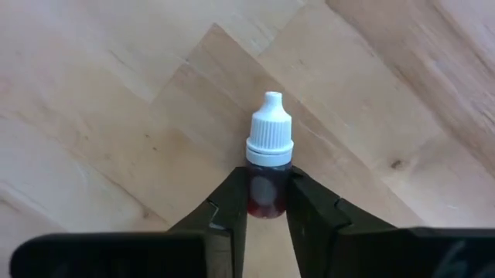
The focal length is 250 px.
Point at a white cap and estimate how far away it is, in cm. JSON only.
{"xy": [268, 142], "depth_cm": 8.9}
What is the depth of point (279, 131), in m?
0.088
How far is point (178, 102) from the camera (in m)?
0.105
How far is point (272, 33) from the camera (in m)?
0.093
